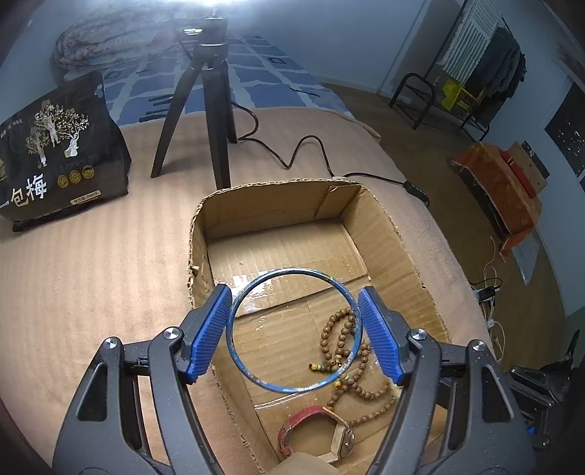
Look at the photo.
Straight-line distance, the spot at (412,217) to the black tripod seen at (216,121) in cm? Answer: 29.9 centimeters
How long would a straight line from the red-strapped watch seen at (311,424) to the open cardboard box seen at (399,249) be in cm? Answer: 17.8 centimeters
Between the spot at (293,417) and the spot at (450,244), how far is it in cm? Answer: 98.5 centimeters
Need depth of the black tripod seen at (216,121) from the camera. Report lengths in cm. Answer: 18.1 centimeters
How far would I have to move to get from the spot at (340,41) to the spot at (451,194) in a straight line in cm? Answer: 128.2 centimeters
